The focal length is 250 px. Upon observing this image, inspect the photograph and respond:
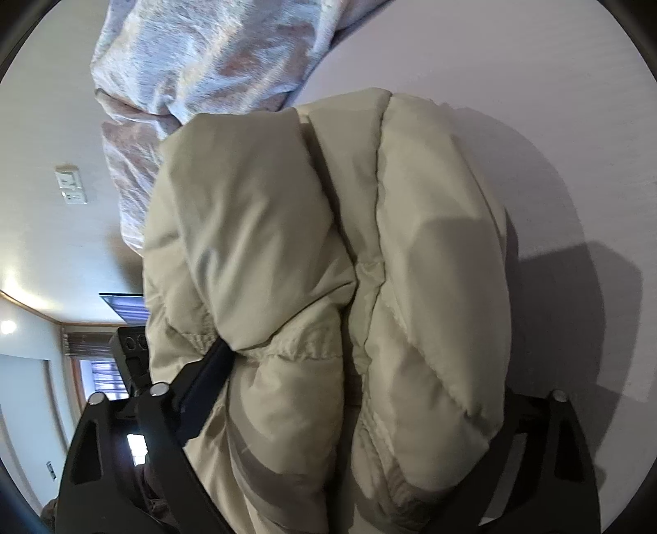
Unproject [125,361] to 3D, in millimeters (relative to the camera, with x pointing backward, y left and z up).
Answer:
(-215, 242, -112)

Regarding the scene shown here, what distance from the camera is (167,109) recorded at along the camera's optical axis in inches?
10.52

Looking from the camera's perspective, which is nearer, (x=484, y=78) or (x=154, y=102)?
(x=484, y=78)

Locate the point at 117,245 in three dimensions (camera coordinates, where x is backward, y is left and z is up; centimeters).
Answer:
(-74.8, 83.5, 9.0)

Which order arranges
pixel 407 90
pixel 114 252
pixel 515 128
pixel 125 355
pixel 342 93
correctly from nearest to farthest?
1. pixel 515 128
2. pixel 407 90
3. pixel 342 93
4. pixel 125 355
5. pixel 114 252

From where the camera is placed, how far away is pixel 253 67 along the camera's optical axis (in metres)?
0.207

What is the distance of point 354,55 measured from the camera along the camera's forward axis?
0.546 ft

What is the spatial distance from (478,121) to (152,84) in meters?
0.382

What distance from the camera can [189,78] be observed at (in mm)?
205

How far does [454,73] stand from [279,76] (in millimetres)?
197

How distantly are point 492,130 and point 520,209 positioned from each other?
0.137 ft

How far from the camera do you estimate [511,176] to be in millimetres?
86

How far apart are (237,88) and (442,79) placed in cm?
23.6

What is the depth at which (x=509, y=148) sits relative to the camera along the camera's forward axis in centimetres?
8.4

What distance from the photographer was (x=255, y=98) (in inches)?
9.37

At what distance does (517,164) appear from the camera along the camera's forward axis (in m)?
0.082

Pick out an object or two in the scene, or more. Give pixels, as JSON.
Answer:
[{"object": "jacket", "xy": [267, 214]}, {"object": "wall switch plate", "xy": [70, 183]}]

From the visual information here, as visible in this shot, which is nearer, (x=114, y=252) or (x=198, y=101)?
(x=198, y=101)
